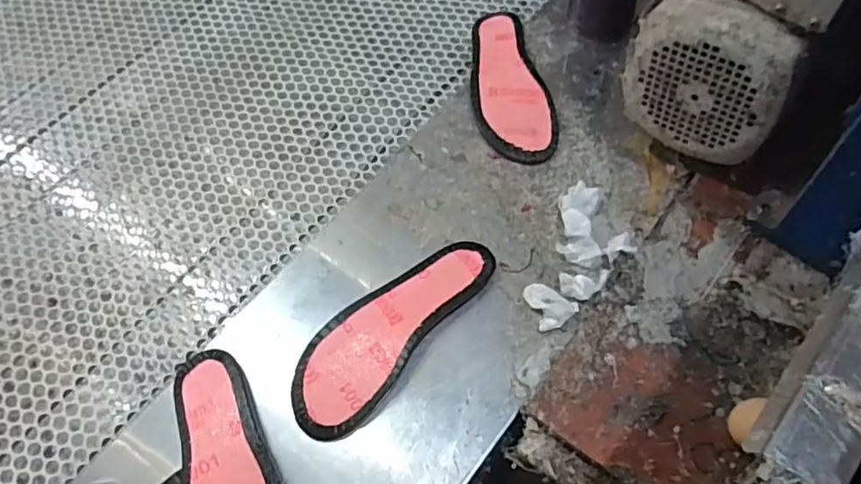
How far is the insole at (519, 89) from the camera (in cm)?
65.5
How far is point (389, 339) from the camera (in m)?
0.521
